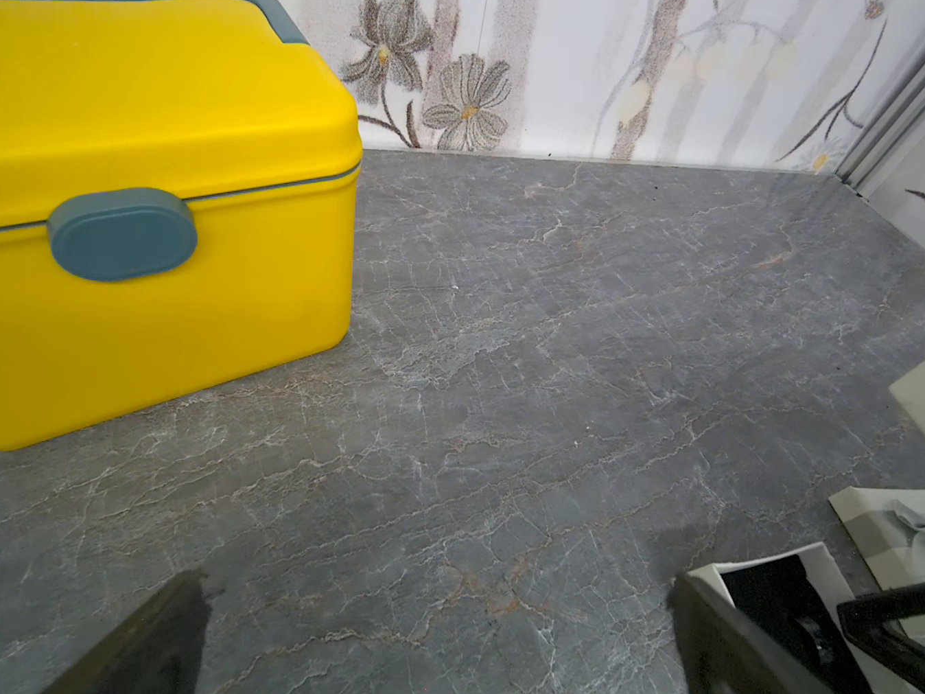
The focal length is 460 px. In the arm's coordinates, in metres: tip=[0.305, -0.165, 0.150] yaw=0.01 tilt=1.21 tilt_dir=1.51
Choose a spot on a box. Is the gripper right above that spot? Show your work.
Box: at (62, 171)
Where the gripper would land: (377, 691)
Gap right in the image: about -0.131 m
Gap up in the image: about 0.120 m
Image right, in the arm's axes = (cos(yaw), sin(yaw)) = (cos(0.01), sin(0.01)) = (1.000, 0.010)
Image up, in the arm's axes = (-sin(yaw), cos(yaw)) = (-0.010, 1.000)
Move = gap right * image right + gap up * image up = -0.131 * (1.000, 0.010) + 0.120 * (-0.010, 1.000) = (-0.132, 0.119) m
Goal = tip + move = (0.305, -0.165) + (-0.132, 0.119) = (0.173, -0.046) m
Length of the move = sqrt((-0.132)^2 + 0.119^2) = 0.178 m
Lined up (within 0.02 m)? 0.178 >= 0.02, so no
